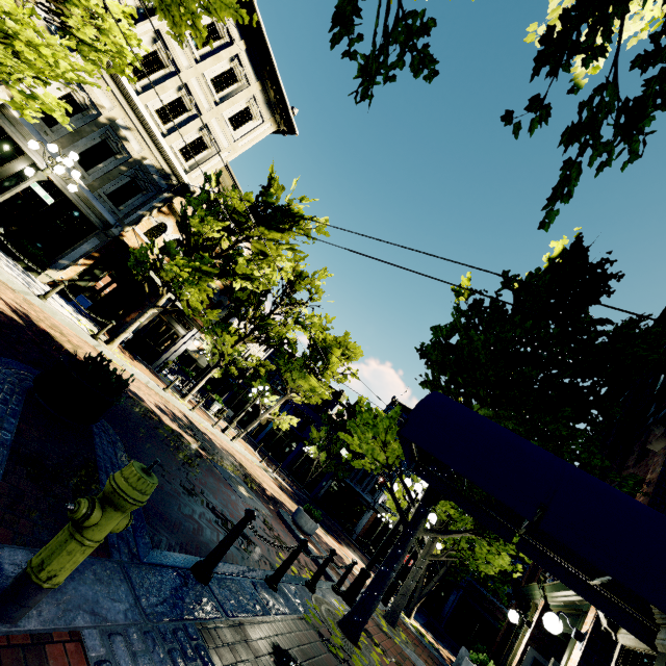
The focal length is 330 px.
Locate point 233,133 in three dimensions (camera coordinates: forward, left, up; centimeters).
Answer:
(1655, 494, 990)

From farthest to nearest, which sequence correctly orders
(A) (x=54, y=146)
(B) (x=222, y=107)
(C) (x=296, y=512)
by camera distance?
(B) (x=222, y=107)
(C) (x=296, y=512)
(A) (x=54, y=146)

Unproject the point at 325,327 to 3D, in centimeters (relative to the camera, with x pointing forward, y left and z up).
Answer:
(2192, 51, 38)

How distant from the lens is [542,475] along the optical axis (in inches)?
170

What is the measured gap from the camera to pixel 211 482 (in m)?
8.61

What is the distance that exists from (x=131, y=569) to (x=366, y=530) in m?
33.9

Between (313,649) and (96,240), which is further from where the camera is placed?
(96,240)

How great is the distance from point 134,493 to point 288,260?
49.1ft

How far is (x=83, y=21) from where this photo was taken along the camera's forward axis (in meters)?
9.14

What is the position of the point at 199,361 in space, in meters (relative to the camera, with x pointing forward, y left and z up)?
(23.78, 9.55, -2.04)

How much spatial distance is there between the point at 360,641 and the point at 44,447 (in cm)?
674

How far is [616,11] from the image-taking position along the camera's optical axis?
232 centimetres

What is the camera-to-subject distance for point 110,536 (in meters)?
3.21

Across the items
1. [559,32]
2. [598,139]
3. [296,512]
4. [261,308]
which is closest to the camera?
[559,32]

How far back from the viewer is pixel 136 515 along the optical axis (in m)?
3.89

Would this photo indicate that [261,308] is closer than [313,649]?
No

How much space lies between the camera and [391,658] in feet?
24.6

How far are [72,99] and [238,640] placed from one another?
1678 centimetres

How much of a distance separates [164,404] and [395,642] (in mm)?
10795

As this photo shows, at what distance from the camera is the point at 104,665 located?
82.0 inches

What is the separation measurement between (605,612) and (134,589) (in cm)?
613

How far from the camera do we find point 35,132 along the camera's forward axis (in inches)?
452

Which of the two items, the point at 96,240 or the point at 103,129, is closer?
the point at 103,129
